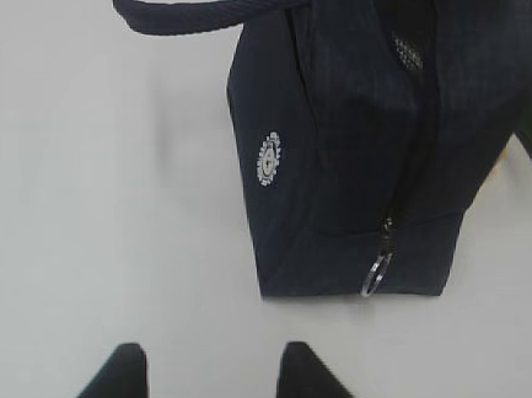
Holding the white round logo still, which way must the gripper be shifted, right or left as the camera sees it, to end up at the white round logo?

right

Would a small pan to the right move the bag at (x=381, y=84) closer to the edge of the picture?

no

